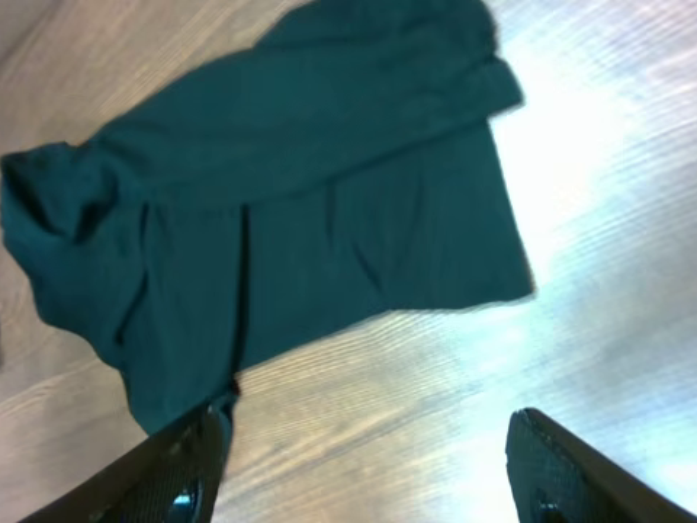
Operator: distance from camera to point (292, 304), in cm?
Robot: Roughly 43.0 cm.
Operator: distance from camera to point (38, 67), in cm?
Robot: Roughly 55.9 cm.
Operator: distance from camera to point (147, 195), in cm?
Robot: Roughly 46.8 cm.
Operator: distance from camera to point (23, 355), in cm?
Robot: Roughly 62.9 cm.
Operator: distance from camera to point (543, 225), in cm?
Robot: Roughly 33.5 cm.
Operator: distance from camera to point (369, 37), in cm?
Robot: Roughly 36.9 cm.
